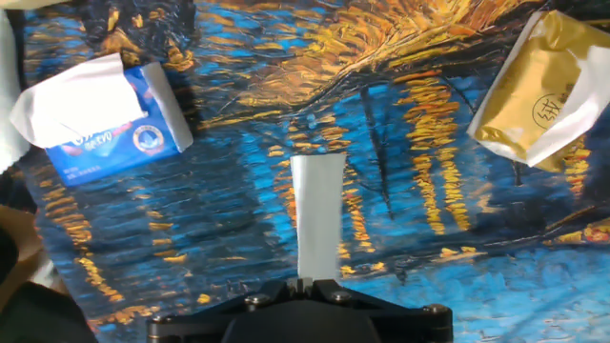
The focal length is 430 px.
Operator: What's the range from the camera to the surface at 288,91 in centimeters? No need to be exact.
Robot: 47 cm
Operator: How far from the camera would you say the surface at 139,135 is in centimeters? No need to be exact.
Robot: 45 cm
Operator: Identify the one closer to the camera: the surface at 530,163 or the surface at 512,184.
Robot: the surface at 530,163
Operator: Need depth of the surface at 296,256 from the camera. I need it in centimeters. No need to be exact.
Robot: 54 cm
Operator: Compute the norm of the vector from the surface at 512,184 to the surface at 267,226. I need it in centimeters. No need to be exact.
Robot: 29 cm
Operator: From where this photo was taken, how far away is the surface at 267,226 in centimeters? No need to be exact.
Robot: 52 cm
